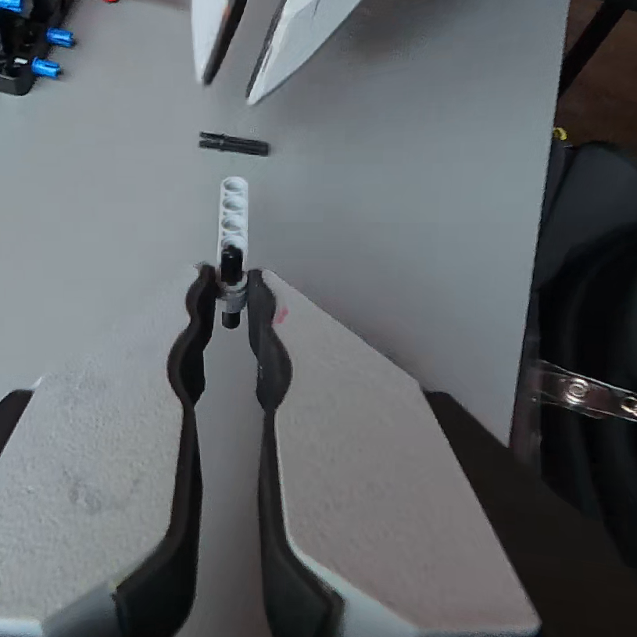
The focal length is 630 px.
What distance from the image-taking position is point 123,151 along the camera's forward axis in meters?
0.21

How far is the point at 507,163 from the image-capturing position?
0.25m

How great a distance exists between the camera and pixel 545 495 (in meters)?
0.08

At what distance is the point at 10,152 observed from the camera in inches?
7.70

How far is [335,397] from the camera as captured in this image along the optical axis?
0.10 meters

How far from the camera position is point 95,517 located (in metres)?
0.07

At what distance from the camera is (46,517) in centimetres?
7.1

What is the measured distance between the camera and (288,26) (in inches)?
6.67

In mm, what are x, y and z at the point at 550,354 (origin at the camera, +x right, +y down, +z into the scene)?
(95, 16, 280)

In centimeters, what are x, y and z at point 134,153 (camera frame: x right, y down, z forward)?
(-6.3, -5.6, 20.8)

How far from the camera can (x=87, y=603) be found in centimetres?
6.3
